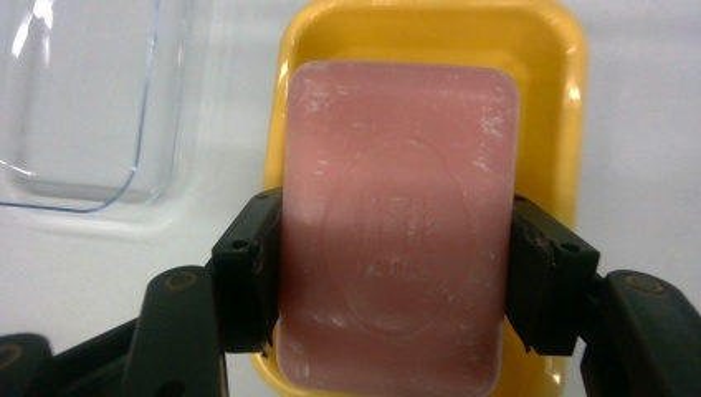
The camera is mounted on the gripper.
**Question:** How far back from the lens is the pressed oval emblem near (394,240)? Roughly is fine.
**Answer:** 7 cm

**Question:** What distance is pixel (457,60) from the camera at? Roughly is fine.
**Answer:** 13 cm

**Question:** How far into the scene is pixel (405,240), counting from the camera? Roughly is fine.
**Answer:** 7 cm

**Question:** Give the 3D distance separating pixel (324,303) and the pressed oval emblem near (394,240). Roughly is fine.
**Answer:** 2 cm

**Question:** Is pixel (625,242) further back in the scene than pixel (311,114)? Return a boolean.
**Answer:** True

